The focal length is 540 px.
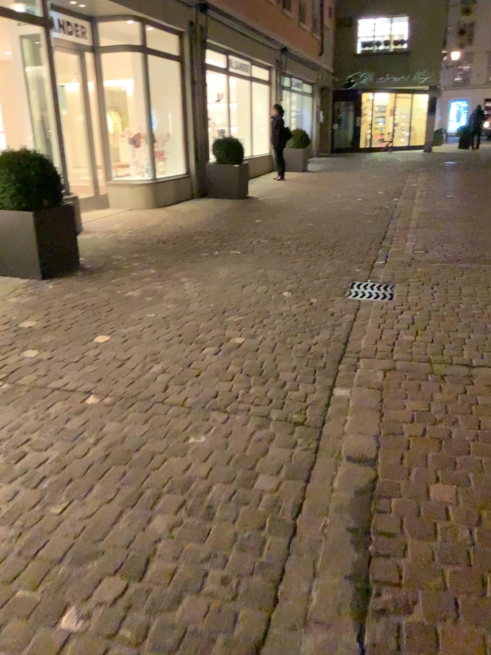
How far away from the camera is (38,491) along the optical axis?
2.03 metres

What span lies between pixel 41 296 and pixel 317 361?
2330 mm

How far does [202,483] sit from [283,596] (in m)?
0.58

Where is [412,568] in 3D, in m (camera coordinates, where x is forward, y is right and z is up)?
(1.67, 0.51, -0.76)

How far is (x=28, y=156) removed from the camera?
15.3 ft

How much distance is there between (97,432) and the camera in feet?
7.95

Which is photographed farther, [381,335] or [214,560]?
[381,335]

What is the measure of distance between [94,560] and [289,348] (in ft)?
6.19

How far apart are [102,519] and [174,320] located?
204cm

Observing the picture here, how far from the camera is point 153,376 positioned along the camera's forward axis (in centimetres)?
297

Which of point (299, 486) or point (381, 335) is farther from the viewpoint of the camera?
point (381, 335)

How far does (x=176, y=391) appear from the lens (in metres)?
2.80

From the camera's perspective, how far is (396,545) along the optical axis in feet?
5.79

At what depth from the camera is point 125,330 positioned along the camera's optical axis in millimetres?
3609

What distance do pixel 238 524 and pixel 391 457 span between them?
2.43ft

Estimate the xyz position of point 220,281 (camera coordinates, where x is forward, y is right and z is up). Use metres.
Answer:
(4.68, -0.21, 0.33)

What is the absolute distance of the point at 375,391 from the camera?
9.20 ft

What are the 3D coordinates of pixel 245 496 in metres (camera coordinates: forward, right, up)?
(2.01, 0.00, -0.65)

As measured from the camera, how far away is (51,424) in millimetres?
2480

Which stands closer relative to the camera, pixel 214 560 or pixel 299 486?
pixel 214 560

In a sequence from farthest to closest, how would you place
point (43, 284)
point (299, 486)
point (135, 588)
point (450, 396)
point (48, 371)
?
point (43, 284) > point (48, 371) > point (450, 396) > point (299, 486) > point (135, 588)

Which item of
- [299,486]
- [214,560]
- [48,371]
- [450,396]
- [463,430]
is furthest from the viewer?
[48,371]

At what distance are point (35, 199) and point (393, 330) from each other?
10.3 feet
